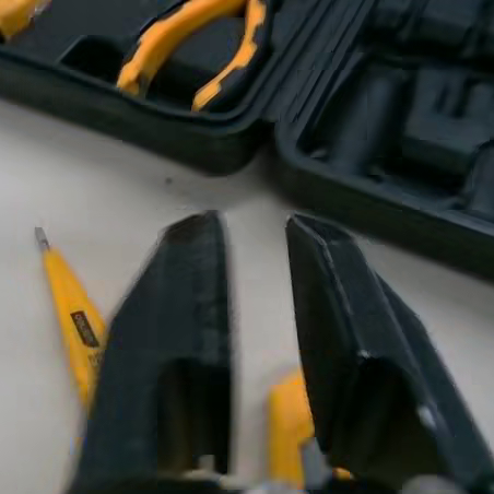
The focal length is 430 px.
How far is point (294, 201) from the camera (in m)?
0.177
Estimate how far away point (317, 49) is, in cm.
19.8
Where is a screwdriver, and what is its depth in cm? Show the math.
Pixel: (82, 325)
Endpoints: (58, 318), (96, 308)
Apparent size = √((96 - 58)² + (318 - 308)²) = 39 px
Physical size ≈ 1.4 cm
Distance = focal length × physical size / apparent size = 430 × 1.4 / 39 = 15.4 cm
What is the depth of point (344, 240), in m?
0.074
